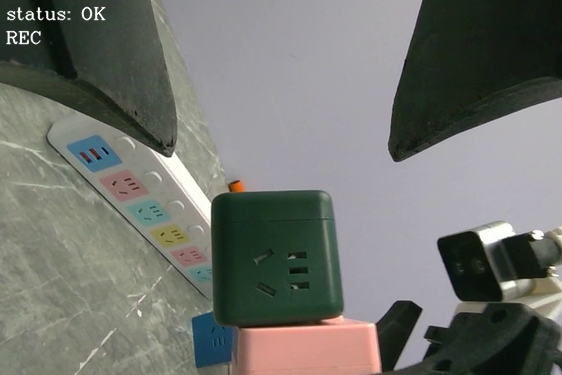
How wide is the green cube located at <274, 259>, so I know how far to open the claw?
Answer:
2.2 inches
